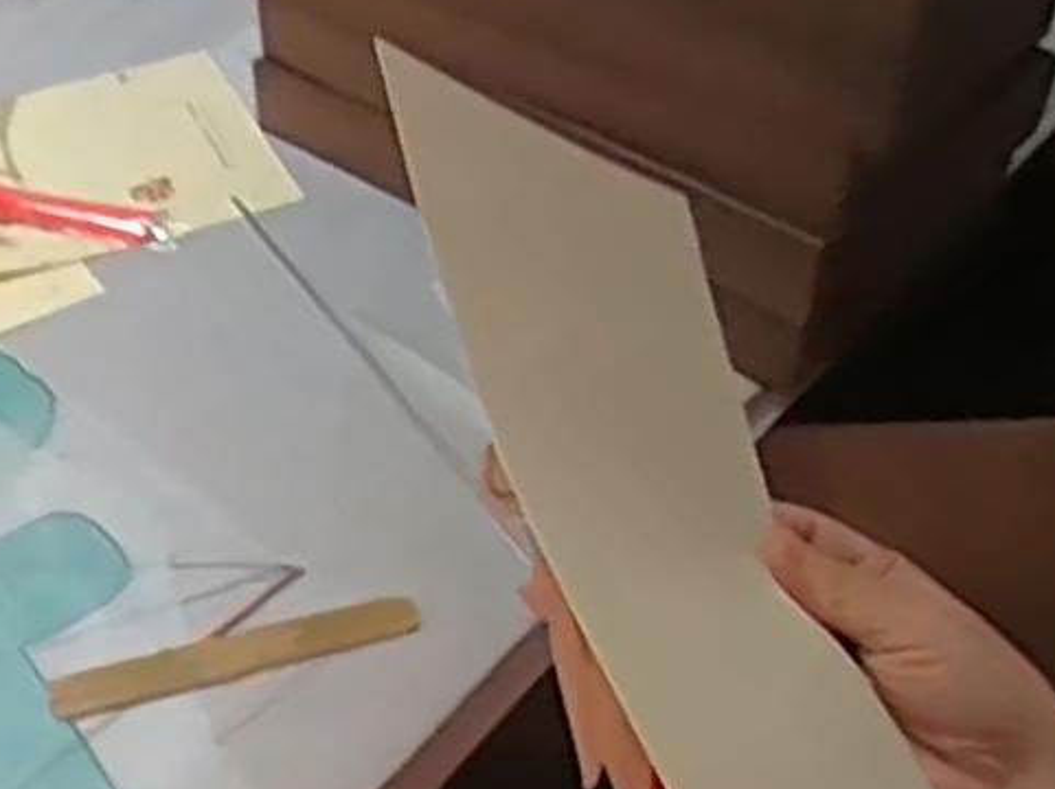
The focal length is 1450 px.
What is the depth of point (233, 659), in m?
0.57
